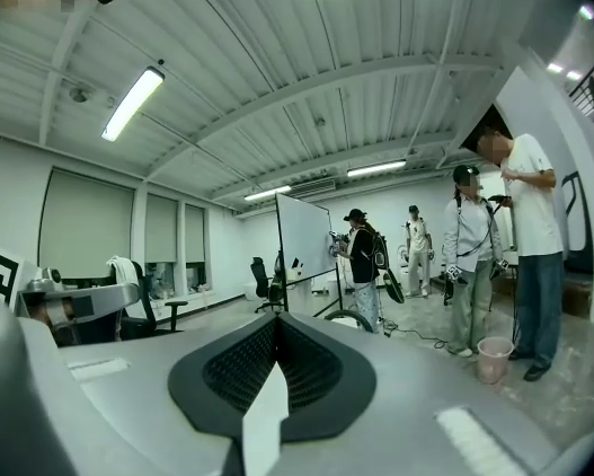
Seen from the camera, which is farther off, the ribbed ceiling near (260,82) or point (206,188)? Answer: Point (206,188) is deeper.
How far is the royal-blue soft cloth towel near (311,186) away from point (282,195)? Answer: This photo doesn't show any royal-blue soft cloth towel.
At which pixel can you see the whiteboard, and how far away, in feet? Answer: (304,243), 5.8 ft
